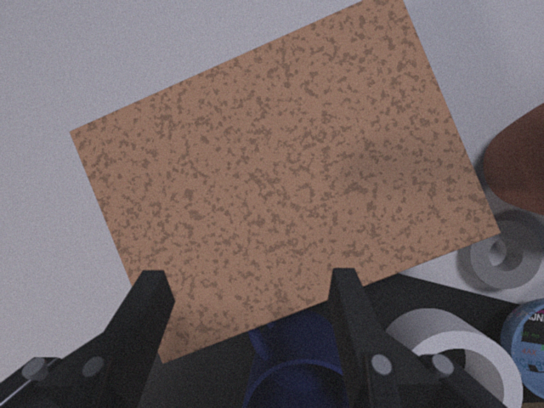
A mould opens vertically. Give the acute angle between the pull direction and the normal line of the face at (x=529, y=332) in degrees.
0
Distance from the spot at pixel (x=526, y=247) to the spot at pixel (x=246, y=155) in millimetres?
284
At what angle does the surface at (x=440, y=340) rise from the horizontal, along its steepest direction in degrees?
0
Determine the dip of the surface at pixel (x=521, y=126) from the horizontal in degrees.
80
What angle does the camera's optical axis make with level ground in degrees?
87
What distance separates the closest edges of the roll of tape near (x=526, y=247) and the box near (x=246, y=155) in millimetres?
44
